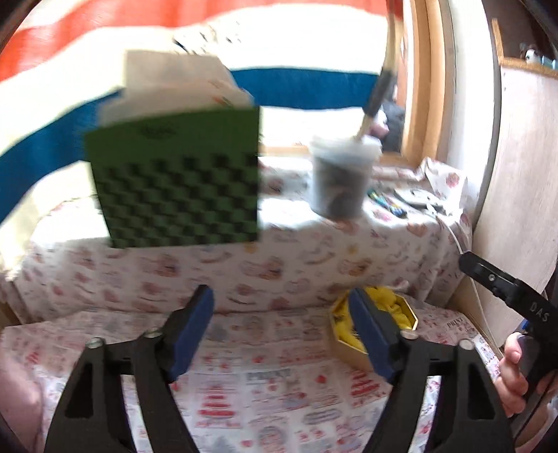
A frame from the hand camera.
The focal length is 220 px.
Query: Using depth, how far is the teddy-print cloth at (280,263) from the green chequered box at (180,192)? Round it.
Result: about 15 centimeters
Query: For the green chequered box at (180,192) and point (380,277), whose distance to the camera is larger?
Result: point (380,277)
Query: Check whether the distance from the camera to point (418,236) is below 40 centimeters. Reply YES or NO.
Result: YES
